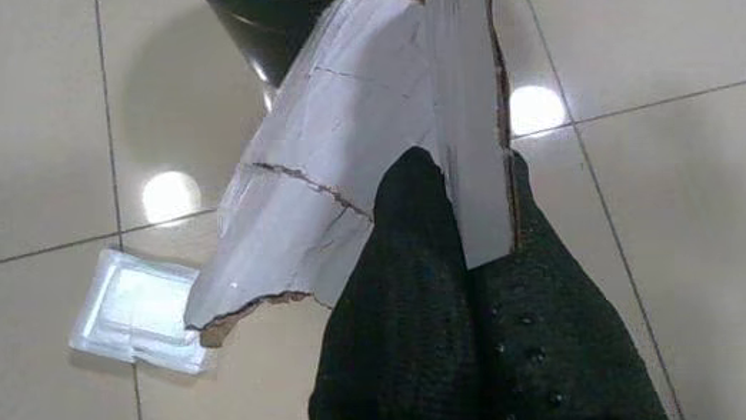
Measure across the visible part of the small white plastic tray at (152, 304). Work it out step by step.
True span ≈ 10.5 cm
Edges: (137, 362), (163, 262)
Span in pixels = √((163 − 137)² + (362 − 262)²) = 103 px
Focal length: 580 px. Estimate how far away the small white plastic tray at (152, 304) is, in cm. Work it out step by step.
Depth = focal length × true span / span in pixels = 580 × 10.5 / 103 = 59.1 cm
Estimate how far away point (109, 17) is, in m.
0.738
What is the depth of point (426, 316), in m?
0.061
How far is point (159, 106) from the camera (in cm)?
70.4
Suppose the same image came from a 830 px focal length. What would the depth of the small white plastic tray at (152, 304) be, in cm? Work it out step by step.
Depth = focal length × true span / span in pixels = 830 × 10.5 / 103 = 84.6 cm
